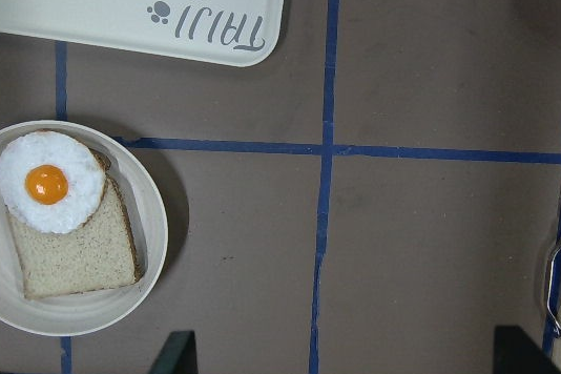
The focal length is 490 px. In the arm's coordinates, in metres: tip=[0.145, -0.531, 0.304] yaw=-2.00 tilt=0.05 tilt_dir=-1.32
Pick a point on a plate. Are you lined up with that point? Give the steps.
Plate: pixel (152, 227)
Where the gripper would land: (305, 199)
Offset right in the image ≈ -0.144 m
Offset up in the image ≈ -0.021 m
Image right, in the arm's axes = (cos(yaw), sin(yaw)) = (cos(-2.00), sin(-2.00)) = (-0.416, -0.909)
Image up, in the arm's axes = (-sin(yaw), cos(yaw)) = (0.909, -0.416)
Move = offset right · image right + offset up · image up = -0.144 · (-0.416, -0.909) + (-0.021) · (0.909, -0.416) = (0.041, 0.140) m
Goal = tip + move = (0.145, -0.531) + (0.041, 0.140) = (0.186, -0.391) m
Distance to move = √(0.041² + 0.140²) = 0.146 m
Lined up (within 0.02 m)? 0.146 ≥ 0.02, so no
